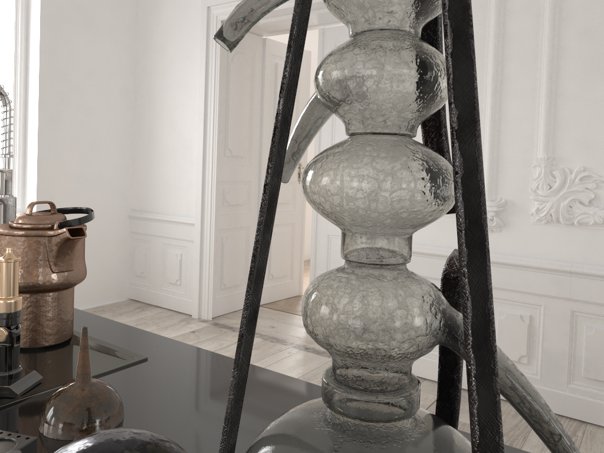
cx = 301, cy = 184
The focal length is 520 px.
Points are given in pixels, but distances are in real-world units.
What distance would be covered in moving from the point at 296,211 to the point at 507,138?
8.29 ft

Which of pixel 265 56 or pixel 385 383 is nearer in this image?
pixel 385 383

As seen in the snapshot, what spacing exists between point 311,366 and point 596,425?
158 centimetres

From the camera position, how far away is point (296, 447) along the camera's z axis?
0.34m

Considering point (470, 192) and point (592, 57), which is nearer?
point (470, 192)

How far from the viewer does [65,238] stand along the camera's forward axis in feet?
3.20

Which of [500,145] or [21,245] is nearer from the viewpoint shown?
[21,245]

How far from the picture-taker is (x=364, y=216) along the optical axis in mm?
321

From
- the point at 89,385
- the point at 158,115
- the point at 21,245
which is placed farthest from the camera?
the point at 158,115

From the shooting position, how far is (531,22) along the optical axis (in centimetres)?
283

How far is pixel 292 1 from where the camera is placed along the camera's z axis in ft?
12.3

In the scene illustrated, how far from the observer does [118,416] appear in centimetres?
72

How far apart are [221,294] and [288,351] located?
1.02 meters

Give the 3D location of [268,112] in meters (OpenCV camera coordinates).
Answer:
(-0.30, -0.65, 4.71)

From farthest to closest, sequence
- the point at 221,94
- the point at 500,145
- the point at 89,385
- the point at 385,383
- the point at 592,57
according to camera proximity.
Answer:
the point at 221,94, the point at 500,145, the point at 592,57, the point at 89,385, the point at 385,383

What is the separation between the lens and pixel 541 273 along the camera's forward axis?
9.15ft

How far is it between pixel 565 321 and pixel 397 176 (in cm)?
286

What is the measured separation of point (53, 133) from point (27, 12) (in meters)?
0.97

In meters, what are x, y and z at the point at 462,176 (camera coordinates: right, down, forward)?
(0.09, 0.00, 0.29)

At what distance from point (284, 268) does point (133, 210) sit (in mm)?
1491

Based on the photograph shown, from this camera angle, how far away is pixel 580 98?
2700 millimetres

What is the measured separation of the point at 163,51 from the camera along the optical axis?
179 inches

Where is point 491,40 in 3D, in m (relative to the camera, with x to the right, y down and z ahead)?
(1.07, -0.81, 2.93)
